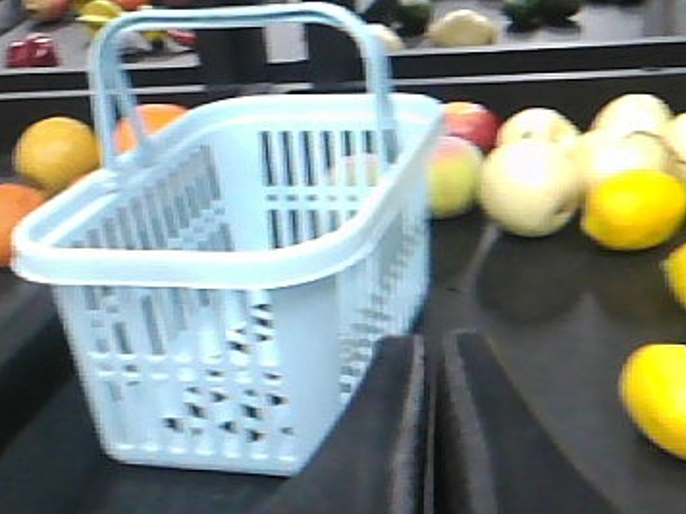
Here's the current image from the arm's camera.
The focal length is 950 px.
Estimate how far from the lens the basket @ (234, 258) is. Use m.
approximately 0.460 metres
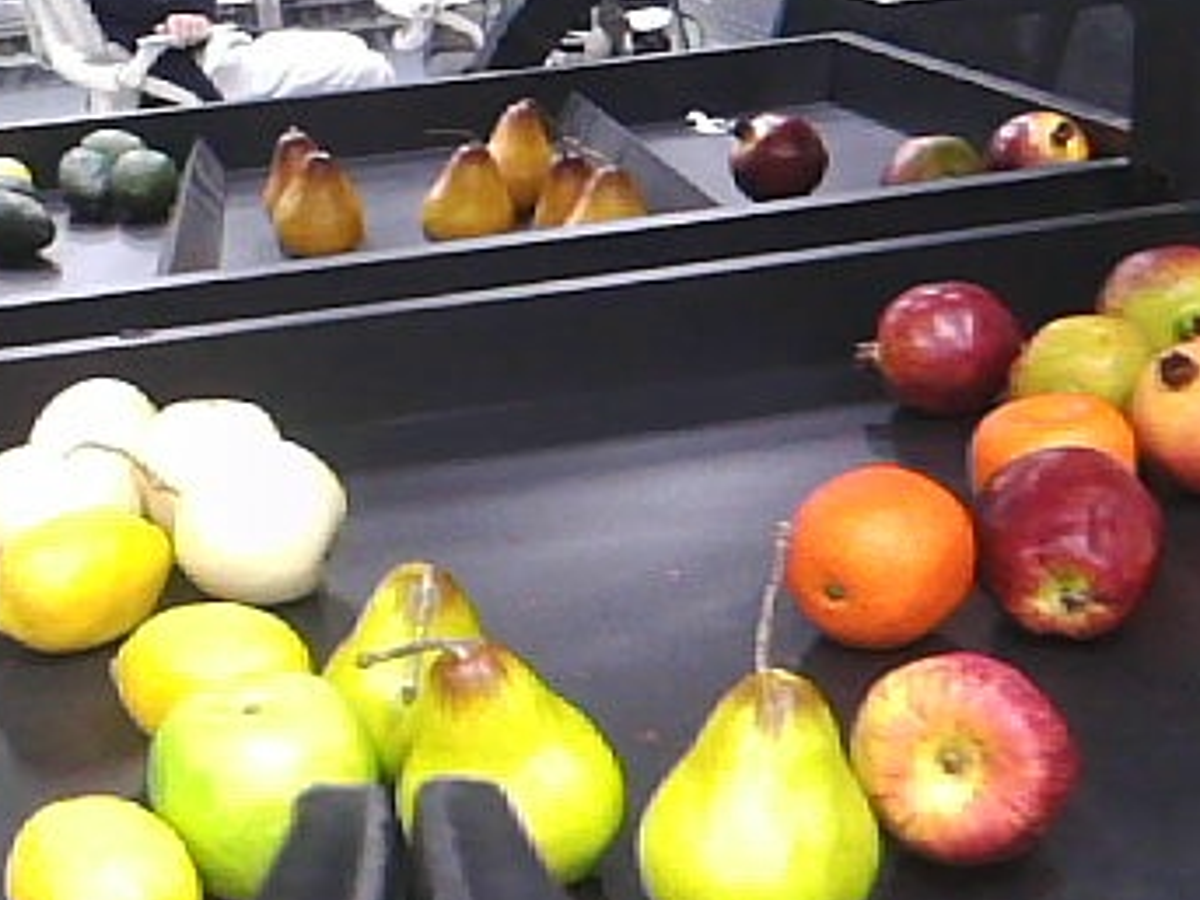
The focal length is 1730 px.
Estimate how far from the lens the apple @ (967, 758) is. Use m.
approximately 0.556 metres
